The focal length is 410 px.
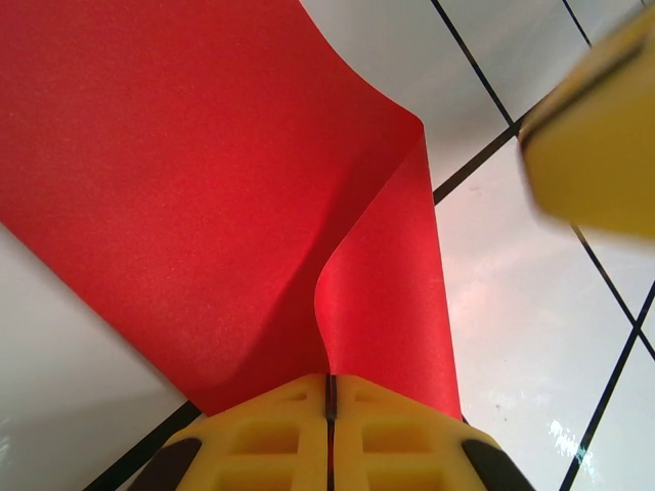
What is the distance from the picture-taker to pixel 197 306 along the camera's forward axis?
8.9cm

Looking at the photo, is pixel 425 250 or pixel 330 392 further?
pixel 425 250

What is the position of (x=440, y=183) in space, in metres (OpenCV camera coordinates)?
(0.038, -0.021, 0.134)

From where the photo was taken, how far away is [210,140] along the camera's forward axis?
0.098 metres

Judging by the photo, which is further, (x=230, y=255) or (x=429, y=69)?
(x=429, y=69)

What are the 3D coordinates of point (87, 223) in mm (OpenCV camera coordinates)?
(-49, -5, 82)

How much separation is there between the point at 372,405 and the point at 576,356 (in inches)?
4.38

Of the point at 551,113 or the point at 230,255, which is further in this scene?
the point at 230,255

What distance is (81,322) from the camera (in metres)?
0.078

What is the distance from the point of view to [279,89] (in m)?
0.111

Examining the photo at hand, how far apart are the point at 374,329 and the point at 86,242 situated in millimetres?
69

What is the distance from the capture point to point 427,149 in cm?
13.5

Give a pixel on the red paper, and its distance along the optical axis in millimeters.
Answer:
(205, 194), 95 millimeters

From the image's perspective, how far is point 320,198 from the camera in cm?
10.9

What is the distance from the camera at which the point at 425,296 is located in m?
0.118

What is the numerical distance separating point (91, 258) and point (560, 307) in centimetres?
15.3

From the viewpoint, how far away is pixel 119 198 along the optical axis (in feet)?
0.282
